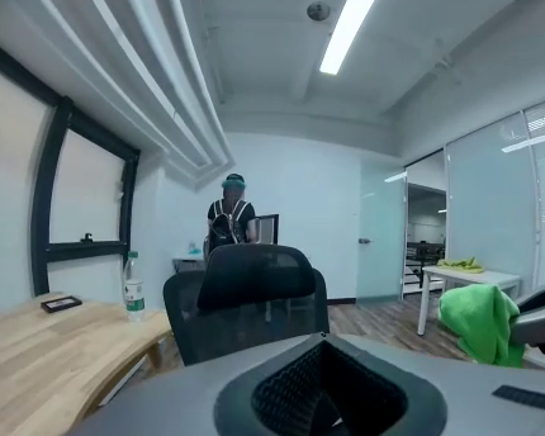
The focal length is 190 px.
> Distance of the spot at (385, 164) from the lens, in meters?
The estimated depth of the spot at (385, 164) from the camera is 2.77 m.
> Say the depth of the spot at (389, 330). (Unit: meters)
The camera sees the spot at (389, 330) at a depth of 1.56 m.
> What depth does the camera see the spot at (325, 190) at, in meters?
From the lens, the spot at (325, 190) is about 2.73 m away.
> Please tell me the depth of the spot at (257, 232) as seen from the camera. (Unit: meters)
Seen from the camera, the spot at (257, 232) lies at a depth of 1.83 m.
